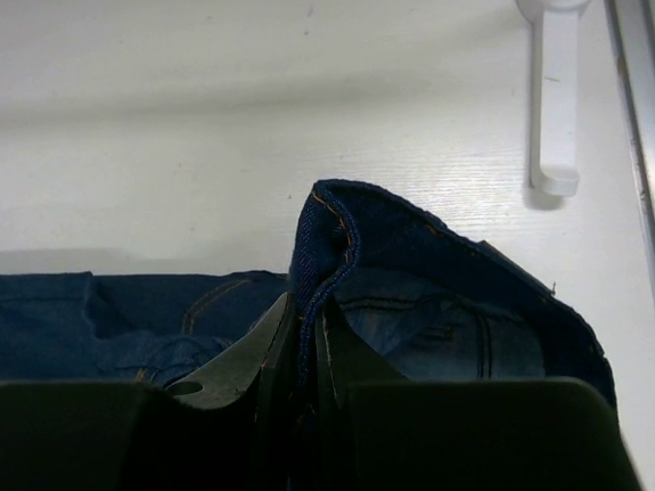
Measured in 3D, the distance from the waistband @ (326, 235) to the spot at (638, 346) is 0.324 m.
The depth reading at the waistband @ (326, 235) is 0.143 m.
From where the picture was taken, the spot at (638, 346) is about 0.344 m away.
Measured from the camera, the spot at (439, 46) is 0.393 m away.
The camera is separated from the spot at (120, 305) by 0.362 m.
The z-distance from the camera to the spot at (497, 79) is 0.385 m.
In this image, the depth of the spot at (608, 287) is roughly 0.353 m.
